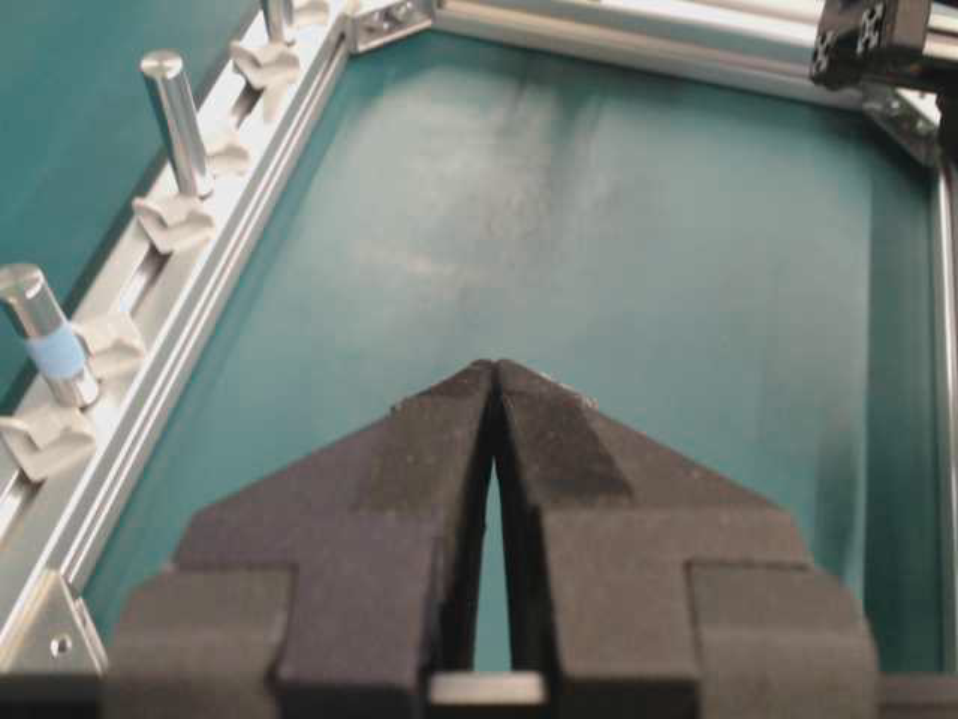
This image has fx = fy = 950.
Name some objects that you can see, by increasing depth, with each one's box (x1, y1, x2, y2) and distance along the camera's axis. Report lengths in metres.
- metal corner bracket: [0, 571, 108, 700], 0.239 m
- silver metal cylinder: [0, 264, 99, 407], 0.241 m
- aluminum profile frame: [0, 0, 958, 673], 0.250 m
- beige plastic clip: [0, 404, 96, 484], 0.253 m
- silver metal cylinder: [141, 49, 213, 198], 0.268 m
- beige plastic clip: [73, 313, 145, 380], 0.272 m
- beige plastic clip: [231, 42, 301, 123], 0.339 m

